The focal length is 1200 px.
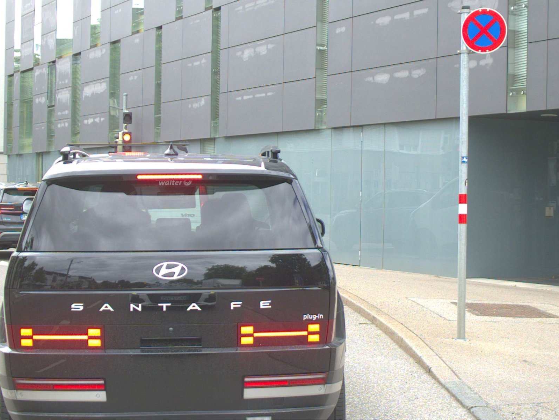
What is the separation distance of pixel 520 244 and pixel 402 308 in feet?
24.2

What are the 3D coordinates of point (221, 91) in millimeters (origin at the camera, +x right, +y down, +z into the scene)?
(-1449, -2958, 30066)

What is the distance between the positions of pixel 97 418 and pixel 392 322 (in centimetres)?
719

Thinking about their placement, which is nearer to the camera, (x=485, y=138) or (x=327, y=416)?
(x=327, y=416)

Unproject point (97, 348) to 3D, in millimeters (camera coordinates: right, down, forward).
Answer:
(-885, 668, 5809)

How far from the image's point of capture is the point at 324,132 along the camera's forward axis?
25443mm

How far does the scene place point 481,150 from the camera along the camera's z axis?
2071 centimetres

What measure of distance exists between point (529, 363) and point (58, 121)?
35318 mm

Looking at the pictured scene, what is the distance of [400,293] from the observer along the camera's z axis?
53.9 ft

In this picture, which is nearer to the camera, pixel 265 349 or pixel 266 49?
pixel 265 349

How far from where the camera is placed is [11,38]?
55203mm

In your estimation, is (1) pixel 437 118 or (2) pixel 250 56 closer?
(1) pixel 437 118

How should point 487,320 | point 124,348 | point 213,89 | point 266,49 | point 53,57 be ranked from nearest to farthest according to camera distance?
point 124,348
point 487,320
point 266,49
point 213,89
point 53,57

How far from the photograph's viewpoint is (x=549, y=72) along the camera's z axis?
18.6 m

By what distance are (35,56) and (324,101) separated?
24.1 metres

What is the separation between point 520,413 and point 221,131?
22.4 m

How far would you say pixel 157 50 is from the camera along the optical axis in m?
34.3

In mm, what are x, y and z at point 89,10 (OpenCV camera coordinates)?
(-6421, -6664, 40266)

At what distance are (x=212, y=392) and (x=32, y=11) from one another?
42903mm

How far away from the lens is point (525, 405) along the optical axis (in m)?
8.32

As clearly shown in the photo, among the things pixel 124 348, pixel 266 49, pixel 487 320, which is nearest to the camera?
pixel 124 348

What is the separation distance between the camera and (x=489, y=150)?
20.8 m

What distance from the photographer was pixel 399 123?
22.5 metres
